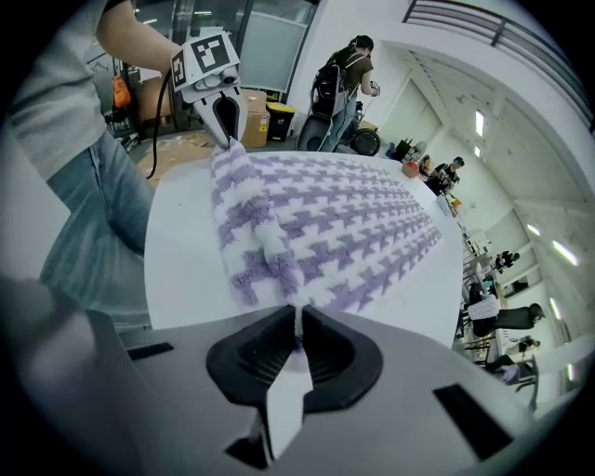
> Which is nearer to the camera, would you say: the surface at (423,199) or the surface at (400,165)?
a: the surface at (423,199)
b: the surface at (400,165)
a
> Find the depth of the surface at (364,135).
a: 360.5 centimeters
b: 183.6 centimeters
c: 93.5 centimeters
b
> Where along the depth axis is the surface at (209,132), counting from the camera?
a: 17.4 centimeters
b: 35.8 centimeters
a
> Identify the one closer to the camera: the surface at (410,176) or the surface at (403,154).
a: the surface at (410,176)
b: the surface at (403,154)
a
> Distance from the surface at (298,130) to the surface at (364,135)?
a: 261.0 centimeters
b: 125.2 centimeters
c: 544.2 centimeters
b
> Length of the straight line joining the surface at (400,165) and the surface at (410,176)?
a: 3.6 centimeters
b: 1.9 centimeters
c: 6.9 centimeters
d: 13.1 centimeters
d
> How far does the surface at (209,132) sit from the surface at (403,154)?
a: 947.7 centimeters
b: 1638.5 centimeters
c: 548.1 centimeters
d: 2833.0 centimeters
c
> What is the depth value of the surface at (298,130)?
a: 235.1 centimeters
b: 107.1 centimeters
a
